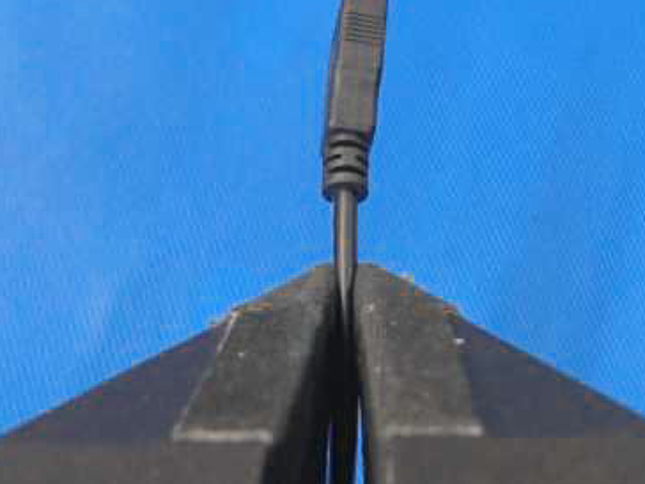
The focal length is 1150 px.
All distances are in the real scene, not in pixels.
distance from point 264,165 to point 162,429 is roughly 0.170 m
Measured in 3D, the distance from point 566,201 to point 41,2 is 0.133 m.
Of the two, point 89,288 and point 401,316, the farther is point 89,288.
